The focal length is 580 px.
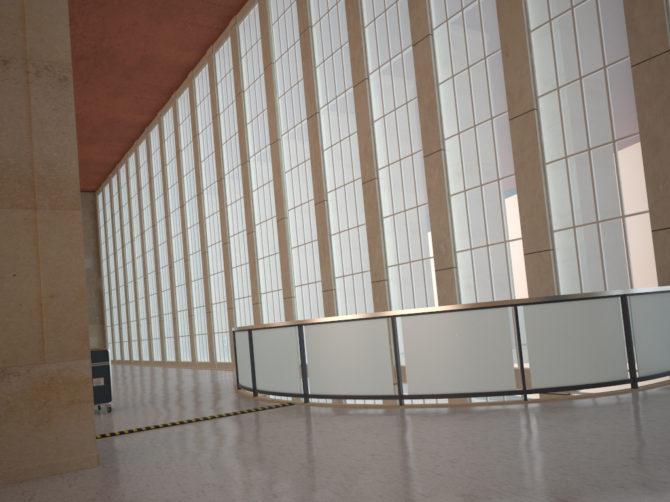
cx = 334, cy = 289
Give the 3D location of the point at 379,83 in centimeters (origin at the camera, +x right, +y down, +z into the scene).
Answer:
(152, -696, 1957)

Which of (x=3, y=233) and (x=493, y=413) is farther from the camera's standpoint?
(x=493, y=413)

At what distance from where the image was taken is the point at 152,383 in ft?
72.0

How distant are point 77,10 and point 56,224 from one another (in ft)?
79.8

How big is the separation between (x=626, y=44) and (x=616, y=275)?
4.95 metres

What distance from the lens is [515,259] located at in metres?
15.1

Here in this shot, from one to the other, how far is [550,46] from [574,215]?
13.6 ft

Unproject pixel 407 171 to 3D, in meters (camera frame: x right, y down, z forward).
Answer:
(2.34, -3.76, 18.56)

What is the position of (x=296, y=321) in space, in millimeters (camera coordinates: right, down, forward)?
(-810, 686, 12259)

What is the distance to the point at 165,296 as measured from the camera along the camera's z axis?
41289mm

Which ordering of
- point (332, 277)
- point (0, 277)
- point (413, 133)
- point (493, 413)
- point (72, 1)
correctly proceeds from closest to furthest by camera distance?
point (0, 277) < point (493, 413) < point (413, 133) < point (332, 277) < point (72, 1)

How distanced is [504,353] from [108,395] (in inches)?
364

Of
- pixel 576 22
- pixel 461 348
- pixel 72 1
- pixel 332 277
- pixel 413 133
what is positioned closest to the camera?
pixel 461 348

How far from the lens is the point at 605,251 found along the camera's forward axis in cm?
1300

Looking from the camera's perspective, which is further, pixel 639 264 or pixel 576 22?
pixel 576 22

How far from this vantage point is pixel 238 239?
30025mm

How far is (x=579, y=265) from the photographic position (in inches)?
533

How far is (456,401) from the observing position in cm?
1696

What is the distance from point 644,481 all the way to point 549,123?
1091 centimetres

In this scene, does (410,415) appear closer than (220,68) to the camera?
Yes

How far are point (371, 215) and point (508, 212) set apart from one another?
5847 millimetres

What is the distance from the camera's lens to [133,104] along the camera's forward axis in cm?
3856

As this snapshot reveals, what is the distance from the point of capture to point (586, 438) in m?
6.87
